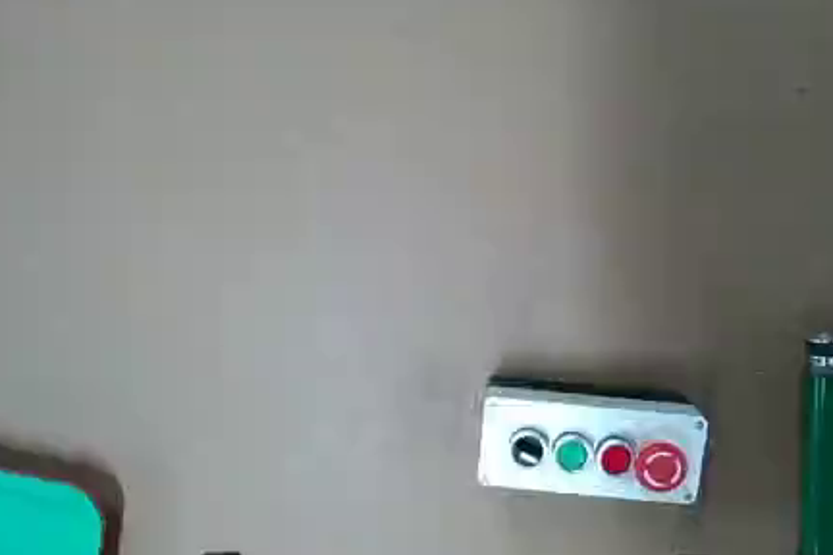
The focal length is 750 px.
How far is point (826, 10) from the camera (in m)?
0.579
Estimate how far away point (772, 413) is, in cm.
63.3
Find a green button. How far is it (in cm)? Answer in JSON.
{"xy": [571, 451], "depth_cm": 56.0}
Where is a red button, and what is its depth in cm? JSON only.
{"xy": [662, 461], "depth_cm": 55.2}
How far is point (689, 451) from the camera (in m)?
0.568
